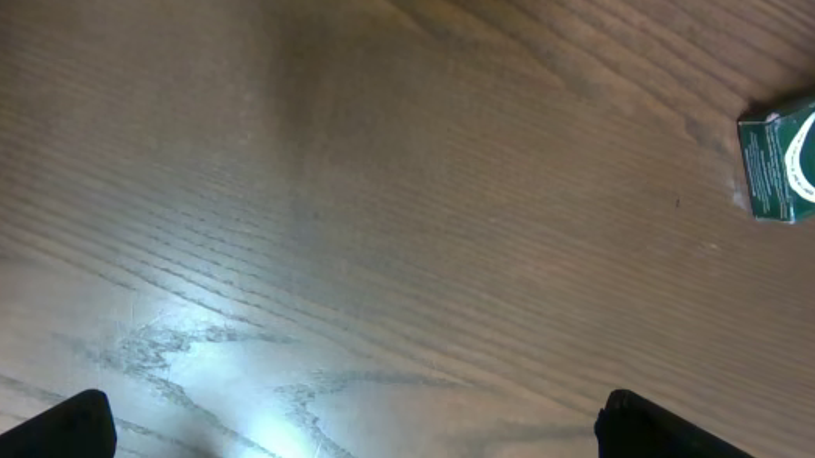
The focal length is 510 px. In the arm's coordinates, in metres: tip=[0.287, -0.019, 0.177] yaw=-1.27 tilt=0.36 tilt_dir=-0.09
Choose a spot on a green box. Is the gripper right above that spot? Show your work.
Green box: at (789, 136)
Spot straight below the gripper: (299, 261)
Offset right in the image ≈ 0.277 m
Offset up in the image ≈ 0.073 m
Image right, in the arm's axes = (cos(yaw), sin(yaw)) = (cos(-1.27), sin(-1.27)) = (0.296, -0.955)
Image up, in the arm's axes = (-sin(yaw), cos(yaw)) = (0.955, 0.296)
Move = offset right × image right + offset up × image up = 0.277 × (0.296, -0.955) + 0.073 × (0.955, 0.296) = (0.152, -0.243) m
Goal = tip + move = (0.287, -0.019) + (0.152, -0.243) = (0.439, -0.262) m
Distance to move = √(0.152² + (-0.243)²) = 0.287 m
Lined up (within 0.02 m)? 0.287 ≥ 0.02, so no
